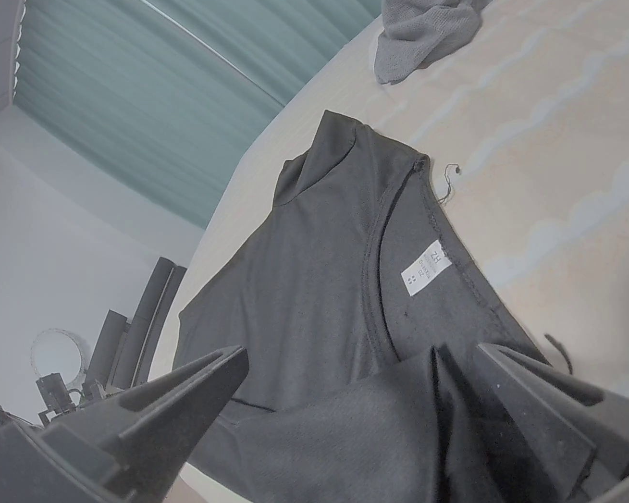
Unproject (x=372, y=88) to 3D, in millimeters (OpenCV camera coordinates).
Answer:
(86, -260, 341)

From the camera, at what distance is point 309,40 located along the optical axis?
3.659ft

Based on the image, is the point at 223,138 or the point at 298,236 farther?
the point at 223,138

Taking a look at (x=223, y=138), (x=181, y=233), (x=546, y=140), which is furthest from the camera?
(x=181, y=233)

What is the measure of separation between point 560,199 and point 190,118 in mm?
2018

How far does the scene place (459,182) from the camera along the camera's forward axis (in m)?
0.142

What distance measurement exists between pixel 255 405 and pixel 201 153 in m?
2.006

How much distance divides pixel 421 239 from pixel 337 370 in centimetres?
10.1

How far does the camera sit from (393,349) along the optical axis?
131mm

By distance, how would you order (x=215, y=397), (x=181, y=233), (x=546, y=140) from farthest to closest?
(x=181, y=233)
(x=546, y=140)
(x=215, y=397)

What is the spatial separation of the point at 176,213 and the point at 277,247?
251.1 centimetres

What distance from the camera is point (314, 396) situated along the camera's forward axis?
15.9cm

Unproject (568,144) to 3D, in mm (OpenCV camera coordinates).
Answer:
(140, -57, 86)

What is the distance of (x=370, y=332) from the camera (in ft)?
0.477

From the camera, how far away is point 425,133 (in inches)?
7.52

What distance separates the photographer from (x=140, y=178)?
2037mm

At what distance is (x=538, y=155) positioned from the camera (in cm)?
10.1

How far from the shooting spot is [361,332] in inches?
6.02

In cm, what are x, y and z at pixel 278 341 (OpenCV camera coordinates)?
(-3.4, 8.2, 22.4)

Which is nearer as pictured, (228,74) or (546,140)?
(546,140)

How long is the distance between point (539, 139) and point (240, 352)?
7.64 inches

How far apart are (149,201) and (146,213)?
139mm
